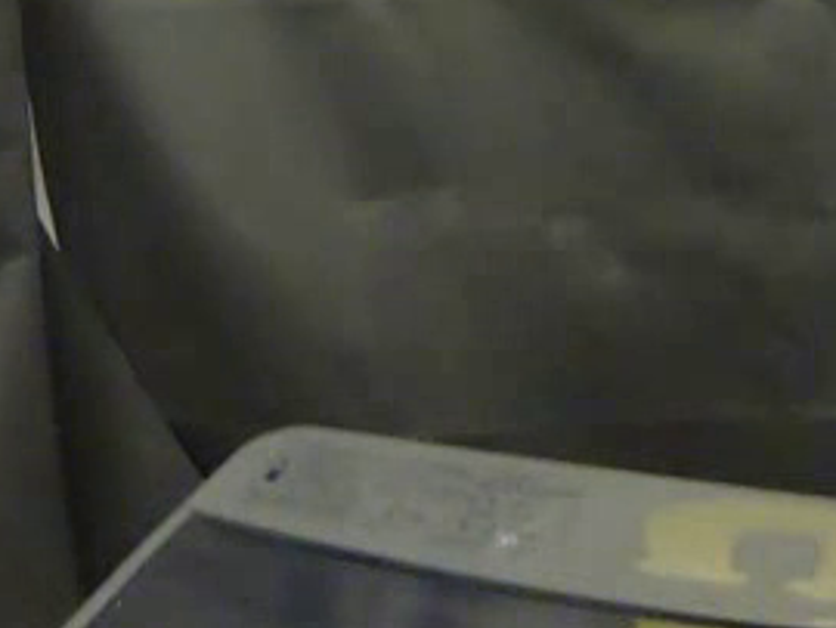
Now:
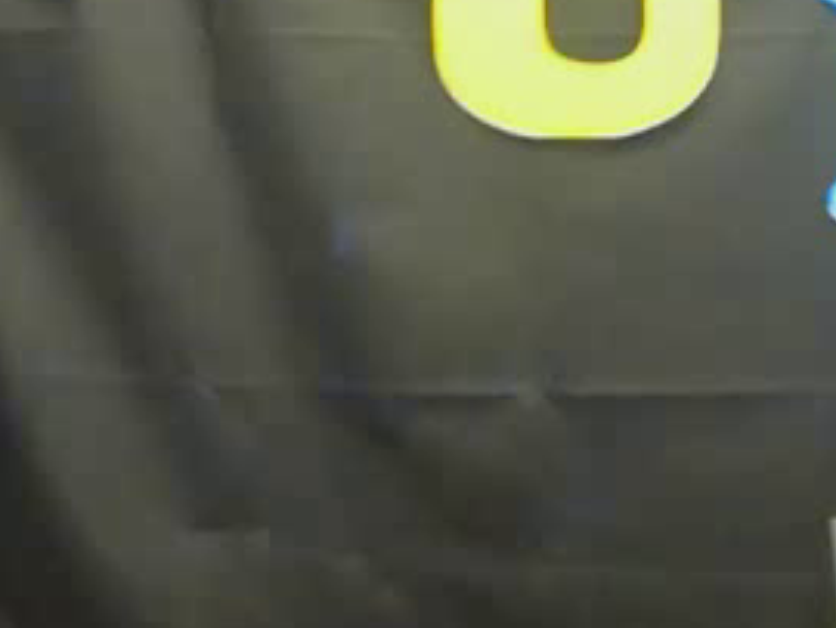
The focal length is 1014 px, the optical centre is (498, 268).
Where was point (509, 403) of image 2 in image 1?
[775, 18]
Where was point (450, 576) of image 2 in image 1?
[701, 249]
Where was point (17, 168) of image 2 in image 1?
out of view
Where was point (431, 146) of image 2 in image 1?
out of view
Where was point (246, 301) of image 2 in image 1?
out of view
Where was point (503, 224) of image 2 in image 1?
out of view
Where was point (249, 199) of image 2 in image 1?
out of view
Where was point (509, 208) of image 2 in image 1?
out of view
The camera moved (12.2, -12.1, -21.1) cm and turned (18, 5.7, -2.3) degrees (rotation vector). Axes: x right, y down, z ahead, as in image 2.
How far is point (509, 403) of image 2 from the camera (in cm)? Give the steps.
Match in image 1: (775, 18)
Lens distortion: too large to triangulate
Depth ≈ 95.6 cm
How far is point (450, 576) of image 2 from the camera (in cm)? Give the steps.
Match in image 1: (701, 249)
Lens distortion: too large to triangulate
Depth ≈ 95.2 cm
